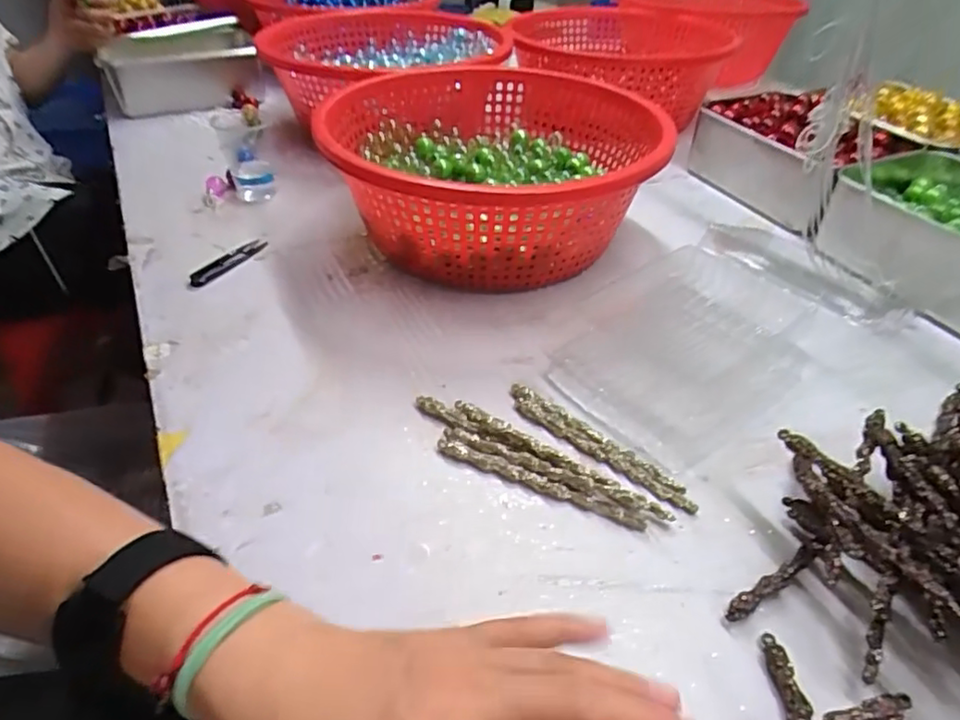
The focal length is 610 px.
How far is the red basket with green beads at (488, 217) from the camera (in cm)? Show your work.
Edges: (313, 141), (676, 141)
Actual span: about 40.5 cm
Apparent span = 676 - 313 = 363 px
Depth = focal length * actual span / apparent span = 610 * 40.5 / 363 = 68.1 cm
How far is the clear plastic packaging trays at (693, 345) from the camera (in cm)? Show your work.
Edges: (750, 269), (616, 437)
Actual span: about 18.5 cm
Apparent span = sqrt((750 - 616)^2 + (437 - 269)^2) = 215 px
Depth = focal length * actual span / apparent span = 610 * 18.5 / 215 = 52.5 cm
